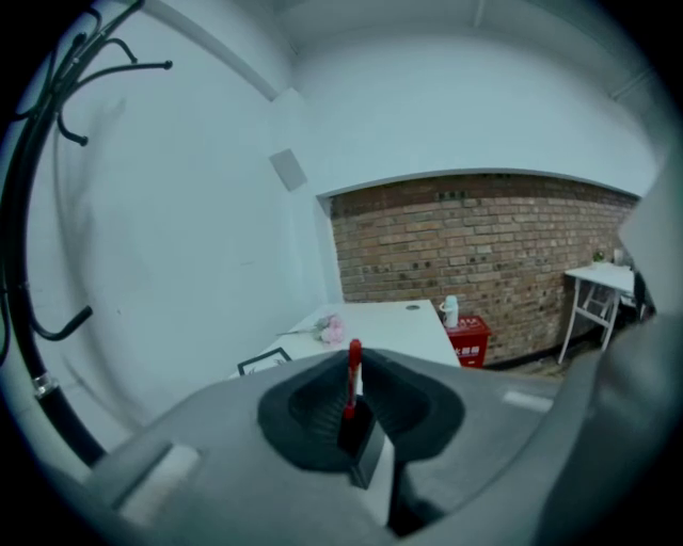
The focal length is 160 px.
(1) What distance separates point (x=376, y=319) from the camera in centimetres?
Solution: about 64cm
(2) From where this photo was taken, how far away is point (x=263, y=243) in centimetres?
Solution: about 66cm
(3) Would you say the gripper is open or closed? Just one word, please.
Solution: Closed
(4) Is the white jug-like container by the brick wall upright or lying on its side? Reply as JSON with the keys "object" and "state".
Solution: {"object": "white jug-like container", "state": "upright"}
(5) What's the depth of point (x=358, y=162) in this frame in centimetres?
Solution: about 77cm
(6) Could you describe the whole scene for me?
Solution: This is a fisheye view of a room with plain pale walls and a stretch of exposed brick. A white table with a pink flower on it stands near the middle, with a red box beside it and another white table further off to the right. A dark coat stand with curved hooks rises on the left, and the grey gripper fills the bottom of the view.
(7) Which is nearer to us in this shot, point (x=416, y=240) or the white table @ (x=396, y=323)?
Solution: the white table @ (x=396, y=323)
